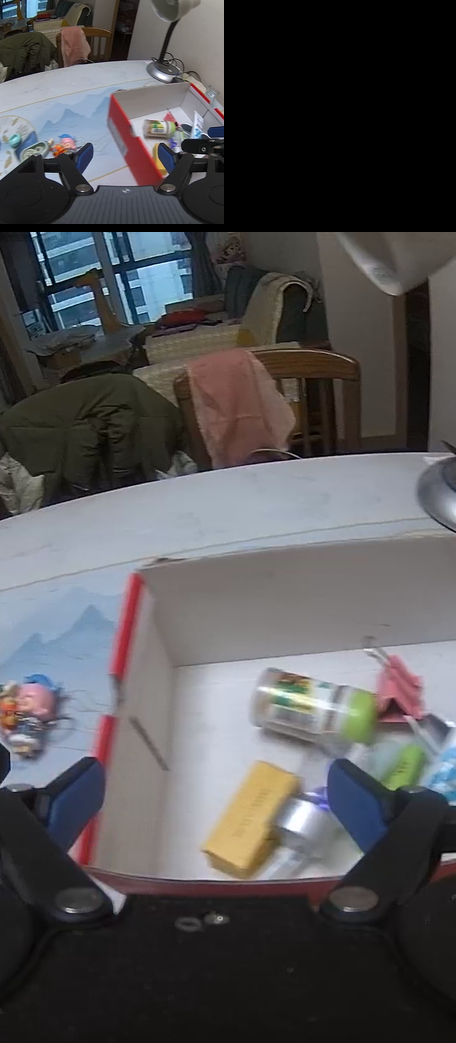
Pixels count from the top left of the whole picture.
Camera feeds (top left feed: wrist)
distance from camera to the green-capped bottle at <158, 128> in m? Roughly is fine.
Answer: 0.35
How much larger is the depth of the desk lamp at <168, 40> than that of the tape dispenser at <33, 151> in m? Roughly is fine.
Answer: 0.26
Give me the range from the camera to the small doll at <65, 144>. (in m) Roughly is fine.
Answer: 0.30
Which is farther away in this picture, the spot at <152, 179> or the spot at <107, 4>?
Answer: spot at <107, 4>
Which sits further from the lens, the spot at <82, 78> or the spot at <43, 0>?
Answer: spot at <43, 0>
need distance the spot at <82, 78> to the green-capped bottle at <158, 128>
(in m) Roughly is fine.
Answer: 0.34
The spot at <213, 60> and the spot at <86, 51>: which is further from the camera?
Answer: spot at <86, 51>
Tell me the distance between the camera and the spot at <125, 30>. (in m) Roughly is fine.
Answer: 2.98
